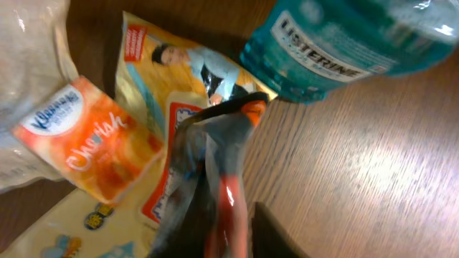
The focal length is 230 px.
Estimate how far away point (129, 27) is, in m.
0.17
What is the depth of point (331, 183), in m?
0.22
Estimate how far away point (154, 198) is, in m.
0.16
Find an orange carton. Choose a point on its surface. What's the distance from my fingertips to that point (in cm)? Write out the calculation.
Where the fingertips would meet: at (226, 213), depth ≈ 9.5 cm
Orange carton: at (83, 135), depth ≈ 14.8 cm
Forward = object depth − fingertip depth = 14.8 − 9.5 = 5.3 cm
Right of the fingertips ≈ -9.2 cm
Down from the fingertips ≈ -3.0 cm
Total distance = √(forward² + right² + down²) = √(5.3² + (-9.2)² + (-3.0)²) = 11.0 cm
